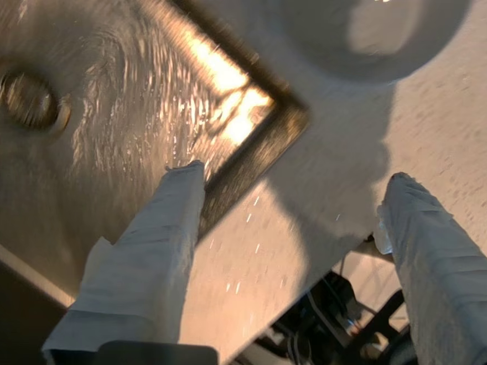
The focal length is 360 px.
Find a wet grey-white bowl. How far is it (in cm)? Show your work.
Location: (368, 39)
Edge pixels: (290, 41), (448, 41)
Size in pixels = 448 - 290 = 158 px
Physical size ~ 11.4 cm
Depth = focal length * physical size / size in pixels = 360 * 11.4 / 158 = 26.0 cm
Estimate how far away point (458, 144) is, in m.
0.280
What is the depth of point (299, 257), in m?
0.315
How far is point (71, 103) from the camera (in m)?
0.480
